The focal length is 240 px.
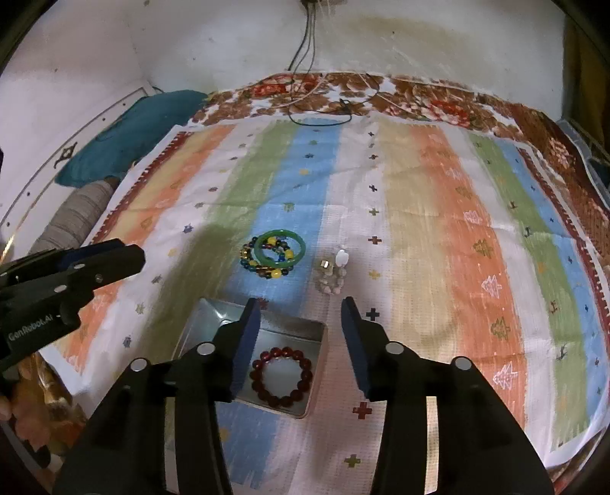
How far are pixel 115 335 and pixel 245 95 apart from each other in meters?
0.93

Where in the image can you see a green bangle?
(280, 248)

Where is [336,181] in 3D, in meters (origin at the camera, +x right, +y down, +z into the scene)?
(0.059, -0.124, 0.414)

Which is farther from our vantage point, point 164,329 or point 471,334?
point 164,329

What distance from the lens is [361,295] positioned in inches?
10.98

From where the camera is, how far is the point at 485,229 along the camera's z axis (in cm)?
31.4

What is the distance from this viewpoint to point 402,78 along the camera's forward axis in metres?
0.65

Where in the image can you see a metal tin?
(318, 330)

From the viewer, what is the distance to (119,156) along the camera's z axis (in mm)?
545

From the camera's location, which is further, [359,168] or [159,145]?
[159,145]

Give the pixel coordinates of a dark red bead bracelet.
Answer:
(281, 376)

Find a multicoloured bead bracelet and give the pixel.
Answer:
[263, 268]

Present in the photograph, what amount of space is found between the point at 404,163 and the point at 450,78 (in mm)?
636

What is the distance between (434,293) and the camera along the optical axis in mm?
266

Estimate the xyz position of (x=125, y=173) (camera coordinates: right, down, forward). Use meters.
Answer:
(-0.570, -0.242, 0.557)

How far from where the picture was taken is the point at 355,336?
3.70 inches

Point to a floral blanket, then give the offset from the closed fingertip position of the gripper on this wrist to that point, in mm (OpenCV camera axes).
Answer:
(419, 99), offset (392, -547, 481)

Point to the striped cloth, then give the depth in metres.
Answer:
[438, 228], 0.326 metres

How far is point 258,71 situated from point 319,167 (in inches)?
27.72

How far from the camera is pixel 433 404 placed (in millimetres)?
181

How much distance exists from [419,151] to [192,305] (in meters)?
0.55

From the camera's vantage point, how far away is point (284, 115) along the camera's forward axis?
659mm

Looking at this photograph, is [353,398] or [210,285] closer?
[353,398]
